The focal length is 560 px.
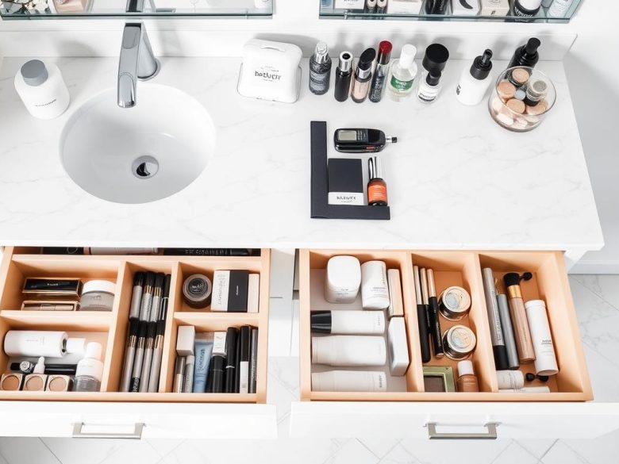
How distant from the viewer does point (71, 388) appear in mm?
1121

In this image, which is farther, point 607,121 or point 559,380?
point 607,121

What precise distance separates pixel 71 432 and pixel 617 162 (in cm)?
163

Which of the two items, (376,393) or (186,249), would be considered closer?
(376,393)

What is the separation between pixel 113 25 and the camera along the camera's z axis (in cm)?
125

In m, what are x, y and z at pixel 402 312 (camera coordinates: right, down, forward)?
(0.19, 0.17, 1.17)

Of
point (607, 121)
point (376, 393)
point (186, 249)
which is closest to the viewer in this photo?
point (376, 393)

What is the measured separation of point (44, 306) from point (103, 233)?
223mm

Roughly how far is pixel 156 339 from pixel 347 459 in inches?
37.6

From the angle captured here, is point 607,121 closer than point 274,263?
No

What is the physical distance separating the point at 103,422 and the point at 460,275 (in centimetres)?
81

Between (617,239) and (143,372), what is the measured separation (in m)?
1.70

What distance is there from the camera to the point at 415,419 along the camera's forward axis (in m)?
1.04

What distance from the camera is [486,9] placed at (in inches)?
49.0

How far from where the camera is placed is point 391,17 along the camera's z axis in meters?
1.24

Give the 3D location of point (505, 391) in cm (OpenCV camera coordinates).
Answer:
(38, 31, 110)

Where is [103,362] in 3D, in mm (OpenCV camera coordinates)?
(-434, 274, 1150)

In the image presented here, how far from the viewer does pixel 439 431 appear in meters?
1.11

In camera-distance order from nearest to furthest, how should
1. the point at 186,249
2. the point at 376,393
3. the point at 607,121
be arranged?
the point at 376,393 < the point at 186,249 < the point at 607,121

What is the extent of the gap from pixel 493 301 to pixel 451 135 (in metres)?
0.38

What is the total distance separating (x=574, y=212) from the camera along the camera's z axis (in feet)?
3.89

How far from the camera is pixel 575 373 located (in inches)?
43.9

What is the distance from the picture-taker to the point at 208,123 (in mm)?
1283
